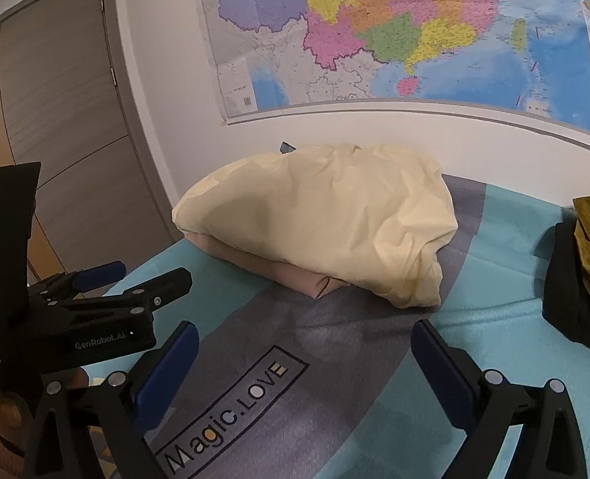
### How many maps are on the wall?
There is one map on the wall.

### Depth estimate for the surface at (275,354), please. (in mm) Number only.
205

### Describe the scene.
A bundle of cream fabric lies on top of something pinkish, on a surface covered with blue-green and grey striped cloth. Dark gripper parts reach in from the left and bottom, and a dark item with a yellowish-brown part sits at the right edge. Behind are a white wall with a colourful map and a grey-brown door.

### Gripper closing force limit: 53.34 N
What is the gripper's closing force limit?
The closing force limit is 53.34 N.

